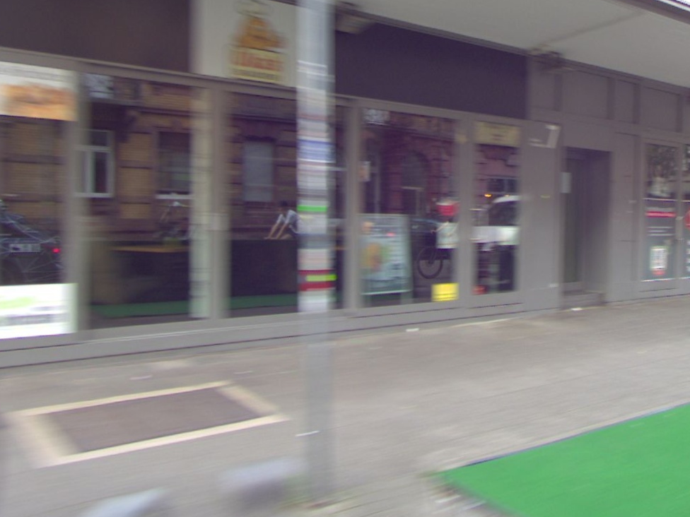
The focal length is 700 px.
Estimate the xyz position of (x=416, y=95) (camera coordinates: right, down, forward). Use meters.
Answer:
(0.83, -1.78, 7.88)

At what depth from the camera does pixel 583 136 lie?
31.0ft

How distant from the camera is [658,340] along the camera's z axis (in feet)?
24.5

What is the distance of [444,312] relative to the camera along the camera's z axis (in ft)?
27.2

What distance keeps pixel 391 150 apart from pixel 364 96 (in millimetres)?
4536

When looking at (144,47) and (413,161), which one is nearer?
(144,47)

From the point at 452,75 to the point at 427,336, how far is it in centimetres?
294

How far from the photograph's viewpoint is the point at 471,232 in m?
8.43

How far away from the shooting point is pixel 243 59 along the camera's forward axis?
6.78m

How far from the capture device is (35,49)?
584 cm

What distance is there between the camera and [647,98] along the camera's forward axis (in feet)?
33.5

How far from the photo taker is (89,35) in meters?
6.07

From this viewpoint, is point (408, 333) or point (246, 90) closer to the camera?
point (246, 90)

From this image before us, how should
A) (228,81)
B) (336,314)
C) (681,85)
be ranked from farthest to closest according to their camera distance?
(681,85)
(336,314)
(228,81)

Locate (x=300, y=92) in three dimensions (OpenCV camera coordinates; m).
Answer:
(-0.44, -1.63, 7.16)

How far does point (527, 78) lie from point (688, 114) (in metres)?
3.95

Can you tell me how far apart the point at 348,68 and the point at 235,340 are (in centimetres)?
294

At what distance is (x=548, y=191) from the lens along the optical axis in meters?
9.14

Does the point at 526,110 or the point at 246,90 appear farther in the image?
the point at 526,110

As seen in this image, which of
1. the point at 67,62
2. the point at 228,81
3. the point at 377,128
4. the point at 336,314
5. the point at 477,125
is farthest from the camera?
the point at 377,128

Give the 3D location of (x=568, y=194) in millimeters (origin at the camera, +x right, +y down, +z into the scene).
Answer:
(3583, -975, 10880)

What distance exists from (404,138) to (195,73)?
18.5 feet

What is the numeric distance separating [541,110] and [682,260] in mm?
4030
